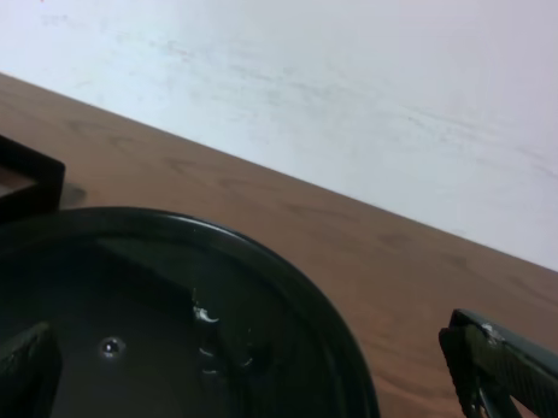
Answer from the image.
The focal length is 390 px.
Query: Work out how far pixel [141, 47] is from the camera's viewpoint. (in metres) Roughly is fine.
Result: 0.62 m
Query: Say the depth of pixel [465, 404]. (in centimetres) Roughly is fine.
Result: 9 cm
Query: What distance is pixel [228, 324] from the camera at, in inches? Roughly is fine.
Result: 13 in
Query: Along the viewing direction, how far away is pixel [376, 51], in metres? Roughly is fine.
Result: 0.55 m
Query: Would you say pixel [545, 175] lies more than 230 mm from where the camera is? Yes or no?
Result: yes
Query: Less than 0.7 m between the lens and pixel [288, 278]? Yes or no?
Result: yes
